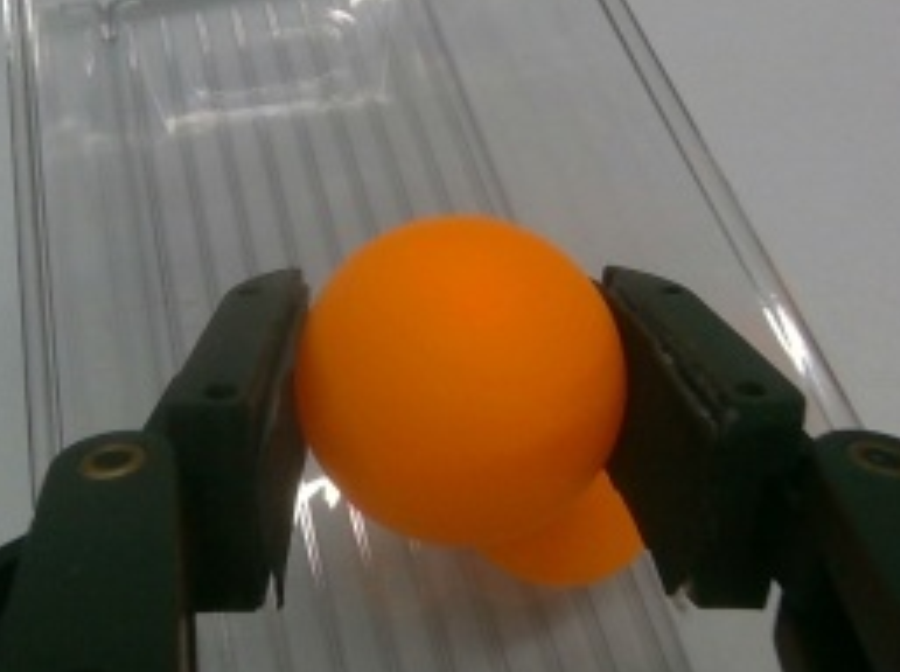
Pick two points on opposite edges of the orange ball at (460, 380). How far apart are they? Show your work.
True size ≈ 3.3 cm
Opposite edges: (347, 494), (575, 266)
Apparent size = √((575 - 347)² + (494 - 266)²) = 322 px
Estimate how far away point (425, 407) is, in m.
0.069
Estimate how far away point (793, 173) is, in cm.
20.3
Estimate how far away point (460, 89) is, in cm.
21.1
